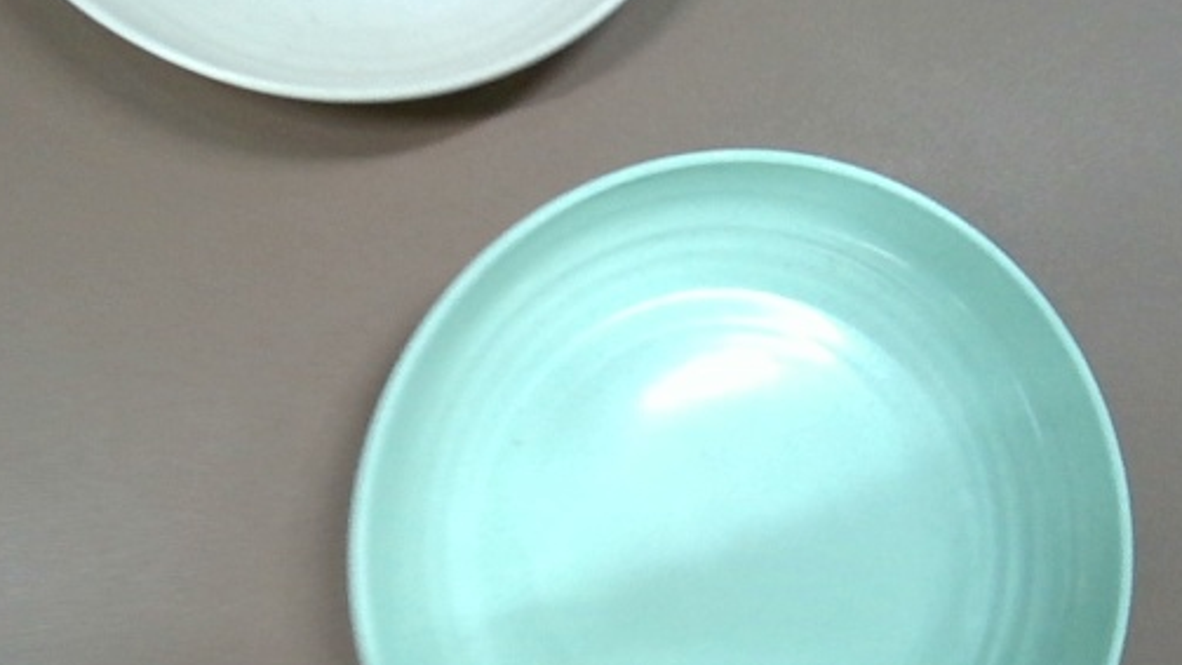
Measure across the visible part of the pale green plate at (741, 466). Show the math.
Real size ≈ 19.4 cm
Opposite edges: (413, 340), (1117, 658)
Size in the image = √((1117 - 413)² + (658 - 340)²) = 772 px
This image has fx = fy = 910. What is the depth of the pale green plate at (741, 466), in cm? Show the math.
Depth = focal length · real size / size in the image = 910 · 19.4 / 772 = 22.9 cm
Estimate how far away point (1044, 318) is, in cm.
23.3
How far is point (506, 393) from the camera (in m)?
0.23
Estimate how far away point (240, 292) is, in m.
0.24
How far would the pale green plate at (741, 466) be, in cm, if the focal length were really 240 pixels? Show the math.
Depth = focal length · real size / size in the image = 240 · 19.4 / 772 = 6.0 cm
